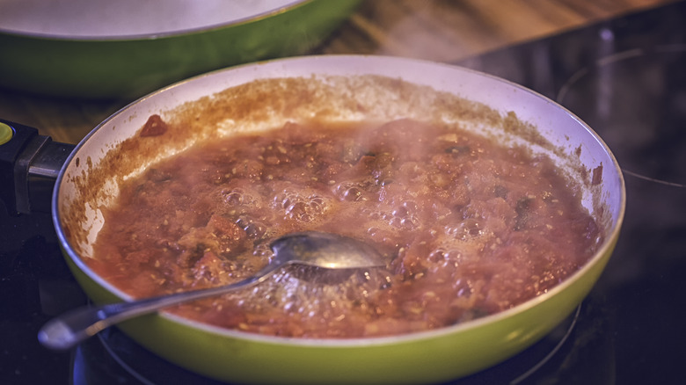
- Give me the direct distance from the spoon handle near (120, 312) to the metal spoon near (283, 255).
A. 10.4 centimetres
B. 3.5 centimetres
C. 2.0 centimetres
D. 6.0 centimetres
- A.
- Give me the direct distance from the point at (553, 218) to the point at (229, 309).
A. 11.8 centimetres
B. 18.9 centimetres
C. 7.4 centimetres
- B.
- Give me the direct distance from the point at (66, 158) to the point at (450, 274).
A. 21.3 centimetres
B. 30.4 centimetres
- A.
- Tell me how far into the scene the metal spoon sits, measured from the camera.
A. 218.6 centimetres
B. 22.1 centimetres
C. 47.5 centimetres
D. 101.9 centimetres
- C.
- Report the depth value at the spoon handle near (120, 312).
A. 4.5 centimetres
B. 39.4 centimetres
C. 9.3 centimetres
D. 19.1 centimetres
- B.
- Judge whether the point at (229, 309) lies more than 20 centimetres away from the camera.
A. No
B. Yes
- B.
